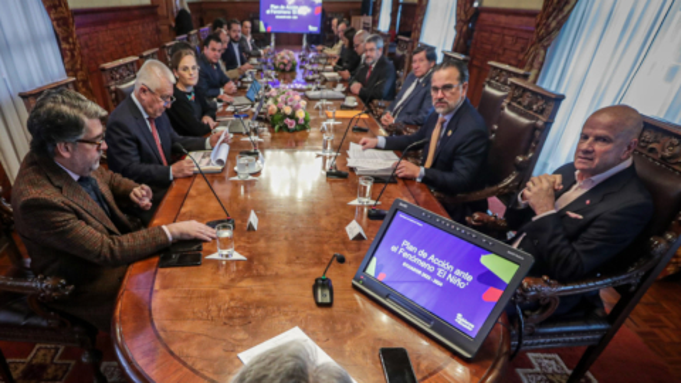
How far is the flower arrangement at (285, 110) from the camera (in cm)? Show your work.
Edges: (266, 114), (309, 114)
Real span across the line of sight: about 28.4 cm
Span in the image = 309 - 266 = 43 px
Focal length: about 330 px
Distance from the camera = focal length * real span / span in the image = 330 * 28.4 / 43 = 218.0 cm
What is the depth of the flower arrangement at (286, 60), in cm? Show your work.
Edges: (272, 61), (297, 61)
Real span across the line of sight: about 31.1 cm
Span in the image = 297 - 272 = 25 px
Distance from the camera = focal length * real span / span in the image = 330 * 31.1 / 25 = 410.5 cm
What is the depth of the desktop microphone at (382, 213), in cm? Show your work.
Edges: (417, 141), (372, 219)
Real span across the line of sight: about 36.1 cm
Span in the image = sqrt((417 - 372)^2 + (219 - 141)^2) = 90 px
Distance from the camera = focal length * real span / span in the image = 330 * 36.1 / 90 = 132.4 cm
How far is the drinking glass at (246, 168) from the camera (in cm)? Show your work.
Edges: (247, 156), (240, 179)
Real span across the line of sight: about 11.6 cm
Span in the image = sqrt((247 - 240)^2 + (179 - 156)^2) = 24 px
Distance from the camera = focal length * real span / span in the image = 330 * 11.6 / 24 = 159.5 cm
